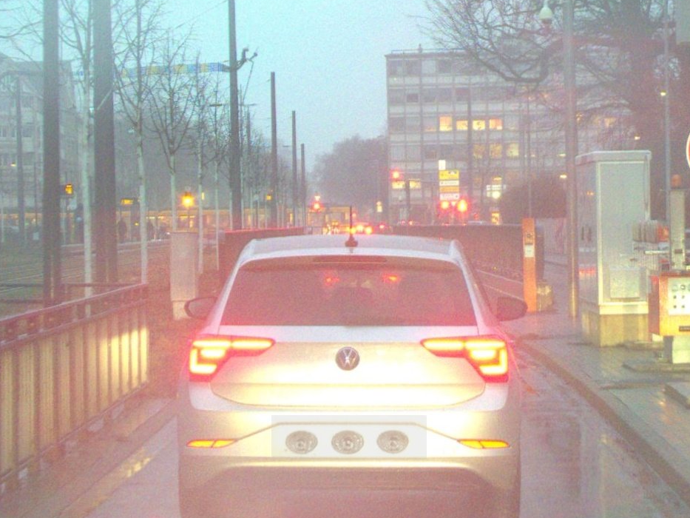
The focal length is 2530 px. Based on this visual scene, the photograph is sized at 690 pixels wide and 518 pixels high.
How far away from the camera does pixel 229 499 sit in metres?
11.6

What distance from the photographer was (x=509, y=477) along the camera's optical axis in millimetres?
11586

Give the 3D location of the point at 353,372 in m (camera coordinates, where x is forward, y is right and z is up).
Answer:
(11.73, 0.04, -0.52)

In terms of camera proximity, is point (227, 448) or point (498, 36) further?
point (498, 36)

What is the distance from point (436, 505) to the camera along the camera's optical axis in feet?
38.0

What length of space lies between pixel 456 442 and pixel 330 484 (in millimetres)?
608

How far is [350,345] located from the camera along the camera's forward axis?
38.3 ft

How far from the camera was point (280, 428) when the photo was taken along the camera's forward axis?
11.6m

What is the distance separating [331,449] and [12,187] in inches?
525

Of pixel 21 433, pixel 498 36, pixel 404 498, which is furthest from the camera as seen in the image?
pixel 498 36

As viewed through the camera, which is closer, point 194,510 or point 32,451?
point 194,510

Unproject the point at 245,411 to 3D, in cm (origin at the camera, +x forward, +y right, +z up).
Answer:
(1169, -46, -70)

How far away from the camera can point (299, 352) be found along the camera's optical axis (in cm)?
1166

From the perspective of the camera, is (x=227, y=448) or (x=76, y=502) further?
(x=76, y=502)

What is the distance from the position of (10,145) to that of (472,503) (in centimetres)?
1365

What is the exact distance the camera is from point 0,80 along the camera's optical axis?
24.4 metres

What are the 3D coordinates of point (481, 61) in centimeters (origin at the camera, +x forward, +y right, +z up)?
(1920, 103, 149)

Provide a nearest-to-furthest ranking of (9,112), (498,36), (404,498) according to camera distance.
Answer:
1. (404,498)
2. (498,36)
3. (9,112)

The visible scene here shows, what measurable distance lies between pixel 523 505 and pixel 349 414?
0.90 metres

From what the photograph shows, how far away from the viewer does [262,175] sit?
1161 cm

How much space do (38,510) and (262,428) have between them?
7.01 feet

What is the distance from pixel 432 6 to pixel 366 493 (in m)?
8.05

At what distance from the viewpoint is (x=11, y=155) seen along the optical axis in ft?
80.6
